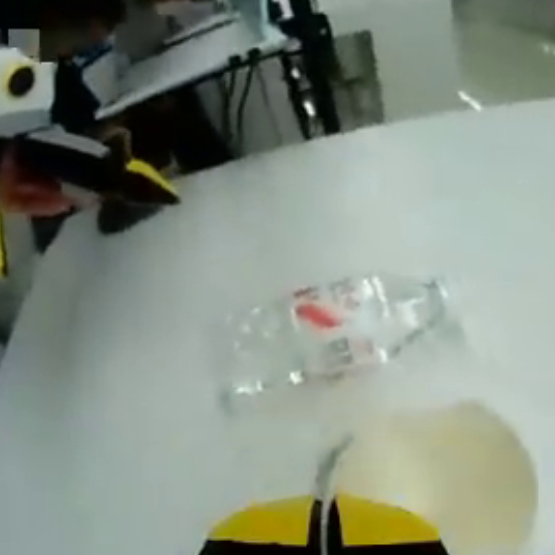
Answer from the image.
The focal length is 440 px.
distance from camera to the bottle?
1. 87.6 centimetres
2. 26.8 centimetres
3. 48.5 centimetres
2
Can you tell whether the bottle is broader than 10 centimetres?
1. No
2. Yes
1
